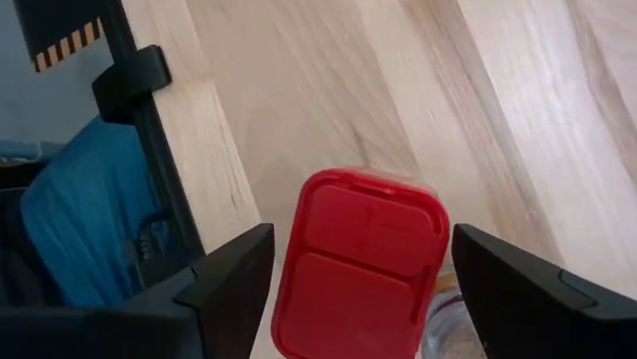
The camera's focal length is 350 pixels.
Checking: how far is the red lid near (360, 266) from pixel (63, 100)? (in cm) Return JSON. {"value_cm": 160.1}
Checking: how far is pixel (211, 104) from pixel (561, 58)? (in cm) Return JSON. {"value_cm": 18.6}
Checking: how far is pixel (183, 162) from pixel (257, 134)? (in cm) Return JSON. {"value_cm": 5.3}
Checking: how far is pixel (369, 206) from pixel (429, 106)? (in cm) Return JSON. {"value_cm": 9.2}
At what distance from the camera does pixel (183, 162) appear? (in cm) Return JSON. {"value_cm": 22.1}
